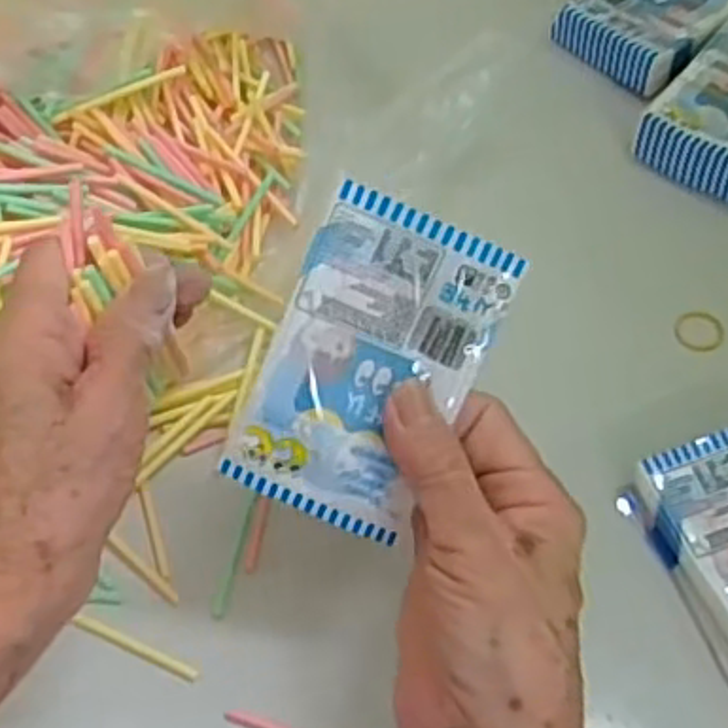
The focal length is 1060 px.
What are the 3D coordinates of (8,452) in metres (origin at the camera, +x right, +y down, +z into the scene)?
(-0.101, 0.025, 0.294)

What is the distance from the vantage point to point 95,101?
1.536ft

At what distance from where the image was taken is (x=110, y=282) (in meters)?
0.34

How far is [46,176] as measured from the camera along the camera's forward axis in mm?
447

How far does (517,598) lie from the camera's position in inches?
11.98

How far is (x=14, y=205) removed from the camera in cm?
43.1

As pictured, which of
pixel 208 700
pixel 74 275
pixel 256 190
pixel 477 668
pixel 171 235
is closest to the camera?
pixel 477 668

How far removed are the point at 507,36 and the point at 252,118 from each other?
124mm

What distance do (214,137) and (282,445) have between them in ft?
0.68

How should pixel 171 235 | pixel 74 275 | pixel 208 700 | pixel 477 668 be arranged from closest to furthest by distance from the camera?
pixel 477 668, pixel 74 275, pixel 208 700, pixel 171 235

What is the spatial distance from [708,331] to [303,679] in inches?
9.40

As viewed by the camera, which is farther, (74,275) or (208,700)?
(208,700)

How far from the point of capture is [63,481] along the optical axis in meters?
0.29

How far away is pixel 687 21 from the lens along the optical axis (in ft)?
1.87

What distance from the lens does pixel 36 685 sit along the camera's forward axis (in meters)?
0.38

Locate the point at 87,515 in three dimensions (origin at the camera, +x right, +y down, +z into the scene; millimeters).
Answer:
(-79, 43, 298)

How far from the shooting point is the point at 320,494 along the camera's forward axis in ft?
1.14

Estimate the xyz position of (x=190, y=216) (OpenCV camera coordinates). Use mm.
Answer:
(-76, -65, 457)

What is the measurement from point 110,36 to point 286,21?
12.0 centimetres

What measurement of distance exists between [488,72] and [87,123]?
0.590ft

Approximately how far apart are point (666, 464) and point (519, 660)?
0.16 meters

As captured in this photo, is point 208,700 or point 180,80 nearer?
point 208,700

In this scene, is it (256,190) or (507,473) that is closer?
(507,473)
